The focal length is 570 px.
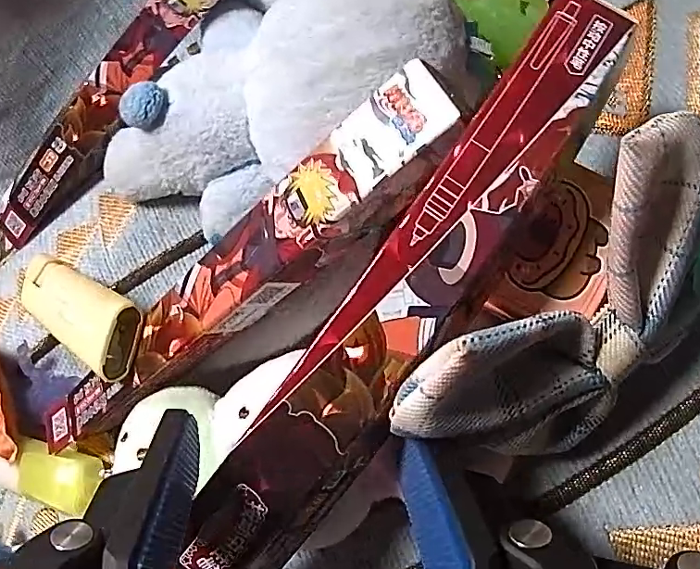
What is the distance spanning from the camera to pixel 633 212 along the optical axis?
0.284 feet

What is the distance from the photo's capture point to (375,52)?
0.130 metres

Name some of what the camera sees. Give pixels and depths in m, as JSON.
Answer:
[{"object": "red box", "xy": [407, 291], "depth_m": 0.106}]

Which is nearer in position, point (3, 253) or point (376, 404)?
point (376, 404)

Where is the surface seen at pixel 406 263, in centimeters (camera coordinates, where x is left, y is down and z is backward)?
(-1.1, -0.4, -10.7)

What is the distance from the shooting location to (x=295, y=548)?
11.3cm

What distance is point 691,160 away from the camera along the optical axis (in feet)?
0.277

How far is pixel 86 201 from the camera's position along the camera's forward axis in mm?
212

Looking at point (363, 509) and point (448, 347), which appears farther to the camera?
point (363, 509)

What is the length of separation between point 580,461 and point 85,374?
160mm

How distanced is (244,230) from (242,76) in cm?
5.1

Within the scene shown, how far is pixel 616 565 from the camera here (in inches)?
2.96

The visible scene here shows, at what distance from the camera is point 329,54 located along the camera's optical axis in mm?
136

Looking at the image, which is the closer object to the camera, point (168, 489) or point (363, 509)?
point (168, 489)

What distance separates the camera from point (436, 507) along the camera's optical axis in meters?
0.089

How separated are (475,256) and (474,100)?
54mm

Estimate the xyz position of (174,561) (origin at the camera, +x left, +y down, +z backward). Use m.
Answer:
(0.029, 0.048, -0.087)

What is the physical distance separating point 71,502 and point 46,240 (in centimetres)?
11.0
